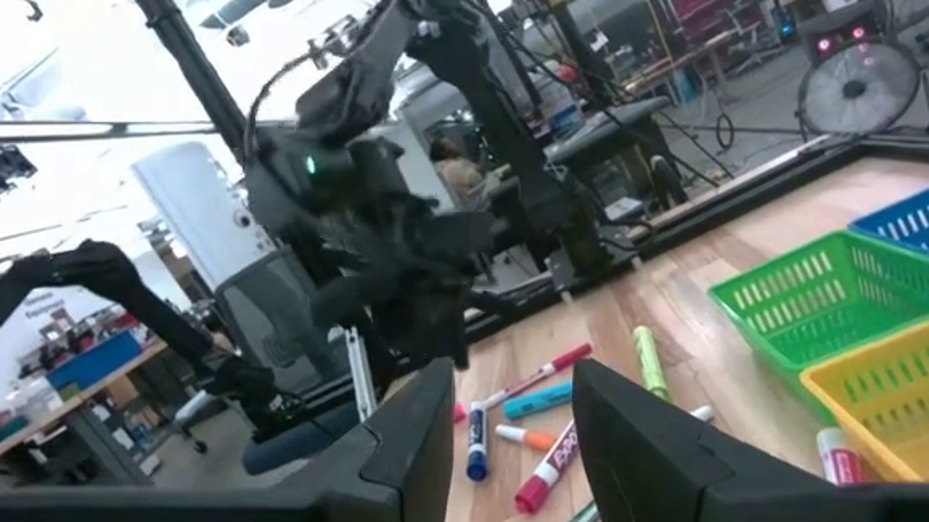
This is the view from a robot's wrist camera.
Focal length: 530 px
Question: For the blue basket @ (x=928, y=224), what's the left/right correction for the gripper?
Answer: Measured left/right from the fingertips, the blue basket @ (x=928, y=224) sits 34.1 centimeters right.

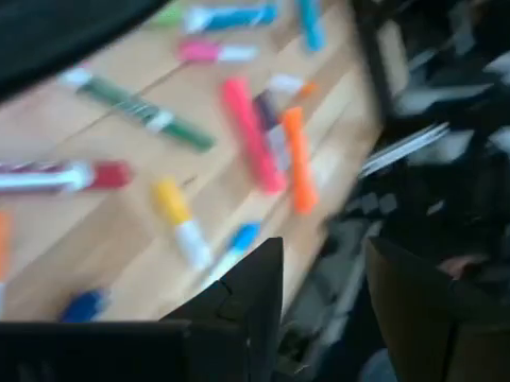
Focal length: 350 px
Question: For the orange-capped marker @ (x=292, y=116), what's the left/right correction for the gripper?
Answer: Measured left/right from the fingertips, the orange-capped marker @ (x=292, y=116) sits 1.5 centimeters left.

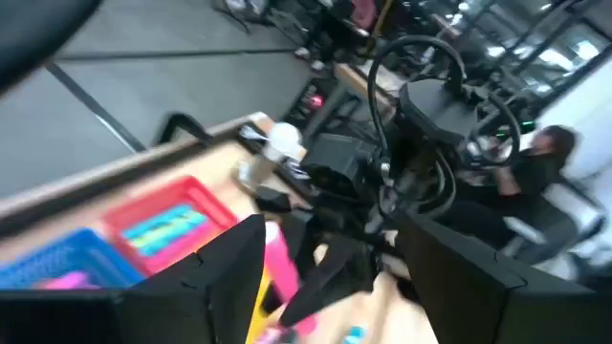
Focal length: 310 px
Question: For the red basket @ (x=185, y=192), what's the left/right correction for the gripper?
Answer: Measured left/right from the fingertips, the red basket @ (x=185, y=192) sits 20.5 centimeters left.

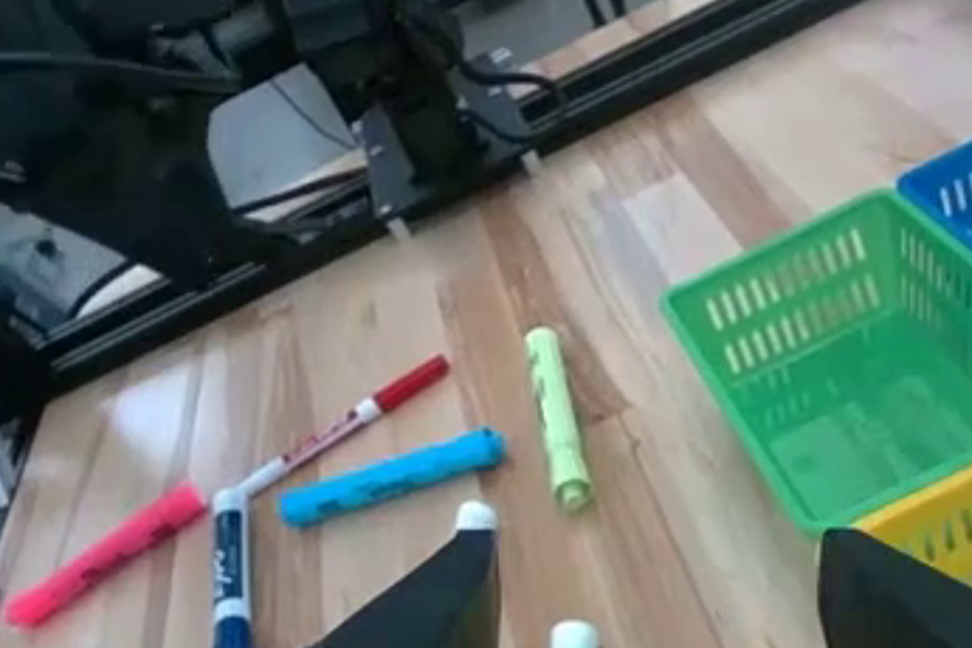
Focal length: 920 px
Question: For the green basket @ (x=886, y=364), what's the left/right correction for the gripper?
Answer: Measured left/right from the fingertips, the green basket @ (x=886, y=364) sits 12.6 centimeters right.

